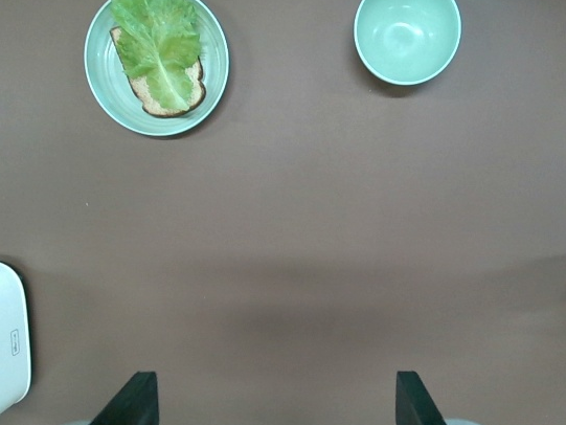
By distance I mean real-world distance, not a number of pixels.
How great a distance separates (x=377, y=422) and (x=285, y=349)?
190 millimetres

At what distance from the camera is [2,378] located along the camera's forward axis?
0.586 metres

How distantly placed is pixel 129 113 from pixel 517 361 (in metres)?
0.686

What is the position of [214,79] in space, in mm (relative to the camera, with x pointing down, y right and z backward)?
(-186, -94, -577)

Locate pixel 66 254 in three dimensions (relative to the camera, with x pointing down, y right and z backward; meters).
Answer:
(0.065, -0.331, -0.633)

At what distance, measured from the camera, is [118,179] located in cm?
61.3

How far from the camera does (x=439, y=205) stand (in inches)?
22.78

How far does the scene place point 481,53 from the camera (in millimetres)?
552

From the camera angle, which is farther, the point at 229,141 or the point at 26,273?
the point at 26,273

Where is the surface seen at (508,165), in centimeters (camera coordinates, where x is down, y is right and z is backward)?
(-6.7, 32.4, -56.5)

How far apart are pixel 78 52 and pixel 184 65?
162 mm

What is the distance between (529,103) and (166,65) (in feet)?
1.653

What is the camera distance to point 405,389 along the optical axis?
0.130 metres

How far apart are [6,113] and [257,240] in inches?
16.22

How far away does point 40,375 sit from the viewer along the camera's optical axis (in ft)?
2.163

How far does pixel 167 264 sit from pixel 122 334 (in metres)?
0.138

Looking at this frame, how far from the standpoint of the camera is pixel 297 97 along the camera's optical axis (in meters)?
0.580

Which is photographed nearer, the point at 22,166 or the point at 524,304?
the point at 524,304

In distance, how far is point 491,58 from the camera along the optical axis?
55.2cm

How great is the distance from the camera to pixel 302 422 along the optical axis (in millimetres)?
632
